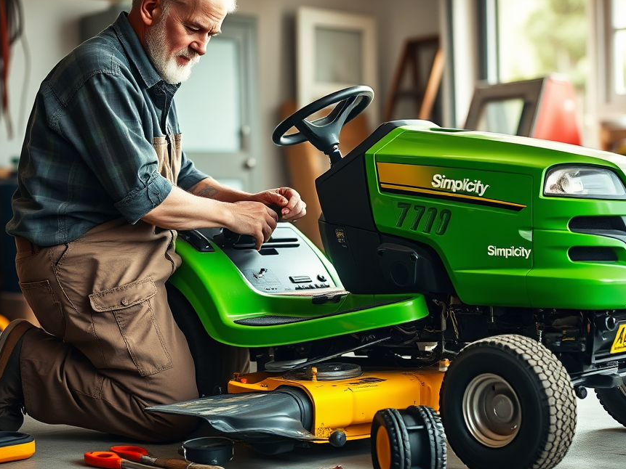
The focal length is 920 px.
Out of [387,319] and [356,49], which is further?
[356,49]

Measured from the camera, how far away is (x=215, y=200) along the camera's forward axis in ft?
8.68

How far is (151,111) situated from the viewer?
2503 mm

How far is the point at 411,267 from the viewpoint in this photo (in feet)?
7.20

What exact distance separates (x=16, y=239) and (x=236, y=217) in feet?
2.00

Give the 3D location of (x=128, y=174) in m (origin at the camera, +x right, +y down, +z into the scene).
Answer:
(-0.45, -0.15, 2.28)

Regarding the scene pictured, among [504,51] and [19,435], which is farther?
[504,51]

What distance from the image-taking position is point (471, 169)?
2.11 meters

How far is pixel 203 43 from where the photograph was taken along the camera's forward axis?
2.56 meters

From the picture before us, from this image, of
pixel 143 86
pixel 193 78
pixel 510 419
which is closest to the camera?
pixel 510 419

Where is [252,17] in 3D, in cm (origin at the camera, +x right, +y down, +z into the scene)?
(-44, -158, 672)

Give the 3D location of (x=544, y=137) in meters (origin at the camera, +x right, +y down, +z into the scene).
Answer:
(1.33, -0.56, 5.29)

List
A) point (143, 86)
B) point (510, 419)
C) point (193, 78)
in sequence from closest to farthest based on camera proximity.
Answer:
point (510, 419) < point (143, 86) < point (193, 78)

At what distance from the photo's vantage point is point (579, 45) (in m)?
11.5

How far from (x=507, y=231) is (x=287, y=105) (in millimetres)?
5356

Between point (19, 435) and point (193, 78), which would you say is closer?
point (19, 435)

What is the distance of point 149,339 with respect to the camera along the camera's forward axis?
96.8 inches

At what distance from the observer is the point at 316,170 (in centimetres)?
695

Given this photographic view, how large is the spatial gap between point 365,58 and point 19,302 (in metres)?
3.44

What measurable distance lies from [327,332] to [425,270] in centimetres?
29

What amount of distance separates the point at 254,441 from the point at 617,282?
0.88 meters

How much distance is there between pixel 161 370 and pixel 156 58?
33.3 inches

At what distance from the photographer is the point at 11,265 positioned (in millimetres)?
5684
